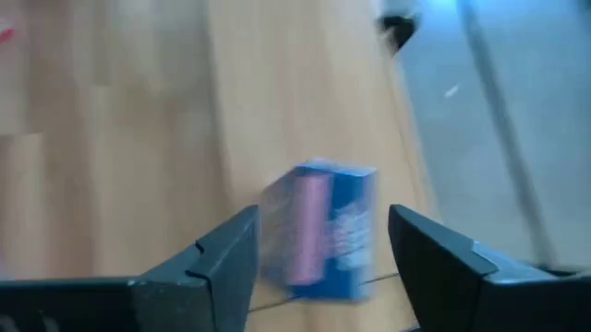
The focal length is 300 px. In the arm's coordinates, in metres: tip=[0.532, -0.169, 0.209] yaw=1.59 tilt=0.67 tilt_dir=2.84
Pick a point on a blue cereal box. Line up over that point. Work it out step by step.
Blue cereal box: pixel (319, 201)
Where the gripper would land: (299, 225)
Offset right in the picture ≈ 0.010 m
Offset up in the picture ≈ 0.013 m
Picture right, in the arm's axes = (cos(yaw), sin(yaw)) = (cos(1.59), sin(1.59)) = (-0.019, 1.000)
Picture up, in the arm's axes = (-sin(yaw), cos(yaw)) = (-1.000, -0.019)
Move = offset right × picture right + offset up × picture up = 0.010 × (-0.019, 1.000) + 0.013 × (-1.000, -0.019) = (-0.013, 0.010) m
Target = tip + move = (0.532, -0.169) + (-0.013, 0.010) = (0.519, -0.159) m
Length of the move = √((-0.013)² + 0.010²) = 0.016 m
Lined up already (within 0.02 m)? 0.016 < 0.02, so yes
